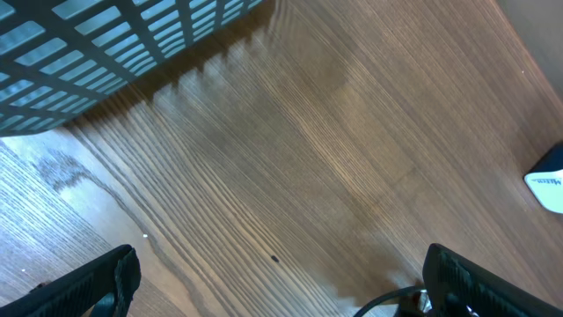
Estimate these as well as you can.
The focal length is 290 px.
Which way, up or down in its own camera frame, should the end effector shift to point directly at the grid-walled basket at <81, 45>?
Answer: Up
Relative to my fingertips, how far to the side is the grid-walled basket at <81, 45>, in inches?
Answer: Left by 5.0 in
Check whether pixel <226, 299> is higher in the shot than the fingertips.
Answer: No
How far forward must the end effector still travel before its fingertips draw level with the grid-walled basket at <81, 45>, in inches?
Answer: 4.8 in
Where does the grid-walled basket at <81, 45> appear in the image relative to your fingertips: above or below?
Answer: Above
